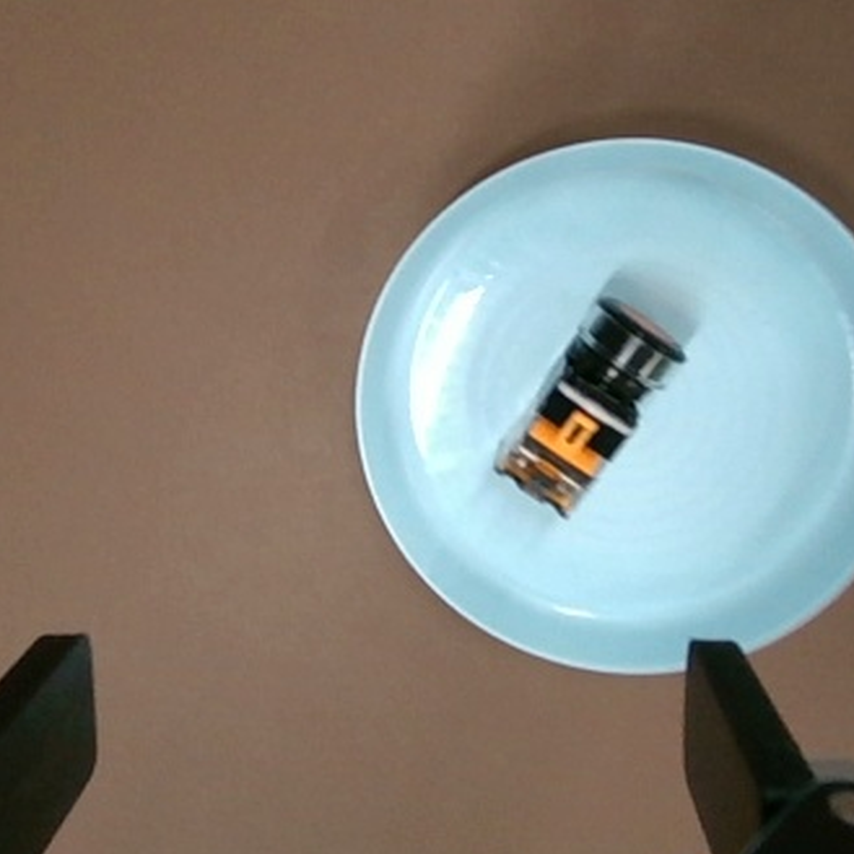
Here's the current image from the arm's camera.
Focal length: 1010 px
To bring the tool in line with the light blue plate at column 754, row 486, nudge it right.
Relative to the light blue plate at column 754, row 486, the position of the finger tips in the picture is lower.
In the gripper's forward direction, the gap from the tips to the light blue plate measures 7.1 inches.
